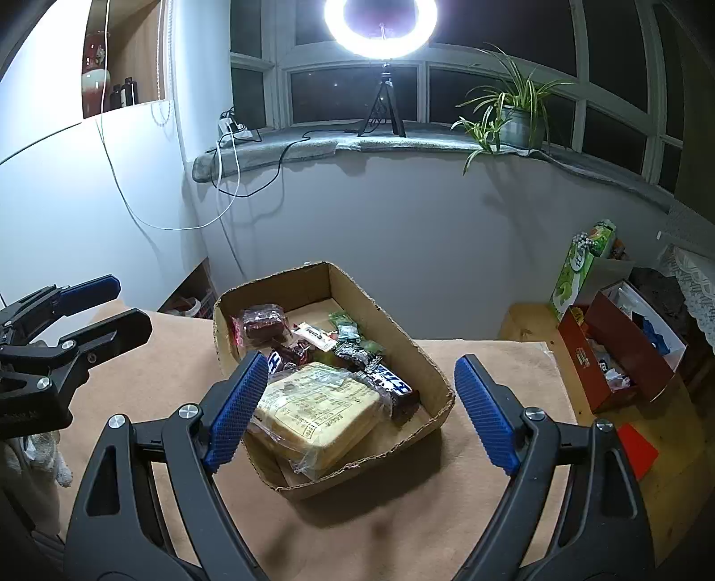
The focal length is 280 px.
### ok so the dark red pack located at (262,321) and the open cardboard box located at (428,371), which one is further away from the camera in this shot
dark red pack

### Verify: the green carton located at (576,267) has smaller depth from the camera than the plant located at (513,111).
No.

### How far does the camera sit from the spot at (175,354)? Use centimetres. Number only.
31.5

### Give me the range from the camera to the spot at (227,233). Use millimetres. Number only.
750

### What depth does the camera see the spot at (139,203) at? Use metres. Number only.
0.491

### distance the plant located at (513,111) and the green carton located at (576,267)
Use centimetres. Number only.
44.6

